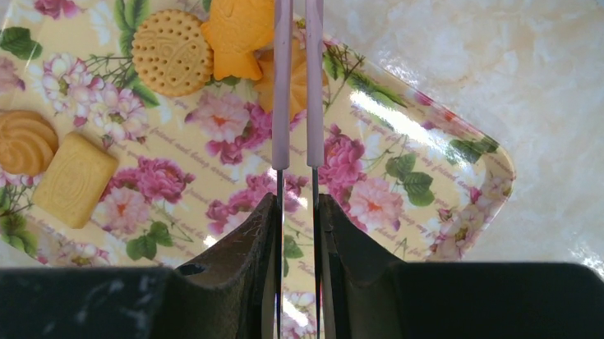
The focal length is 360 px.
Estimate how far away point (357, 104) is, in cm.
20.6
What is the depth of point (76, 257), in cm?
23.4
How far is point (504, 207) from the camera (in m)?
0.214
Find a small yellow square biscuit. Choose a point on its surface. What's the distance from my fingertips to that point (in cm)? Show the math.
Where the fingertips would meet: at (302, 200), depth ≈ 14.9 cm
Small yellow square biscuit: at (82, 168), depth ≈ 21.5 cm
Ahead = object depth − fingertip depth = 21.5 − 14.9 = 6.6 cm
Right of the fingertips ≈ -13.6 cm
Down from the fingertips ≈ -1.0 cm
Total distance = √(ahead² + right² + down²) = √(6.6² + (-13.6)² + (-1.0)²) = 15.1 cm
